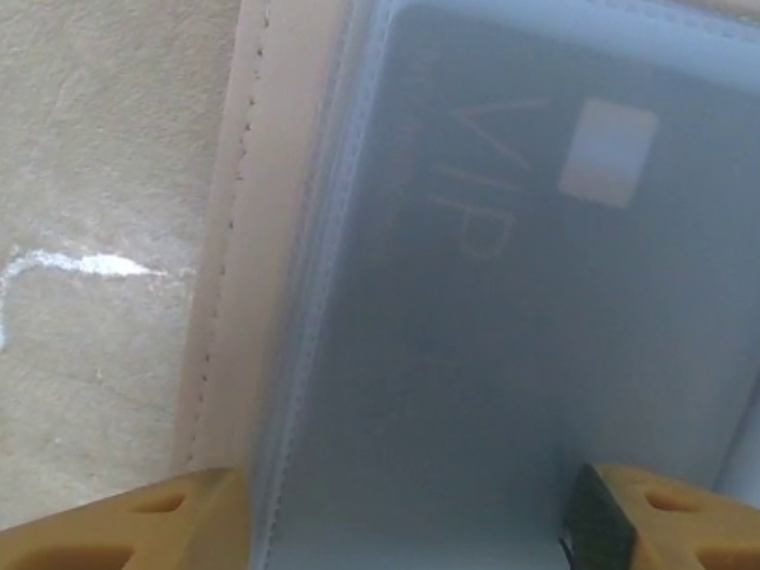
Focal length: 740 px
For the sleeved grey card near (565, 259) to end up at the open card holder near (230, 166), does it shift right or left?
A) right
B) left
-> B
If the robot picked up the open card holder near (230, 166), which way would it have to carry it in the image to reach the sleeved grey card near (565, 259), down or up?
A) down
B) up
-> A
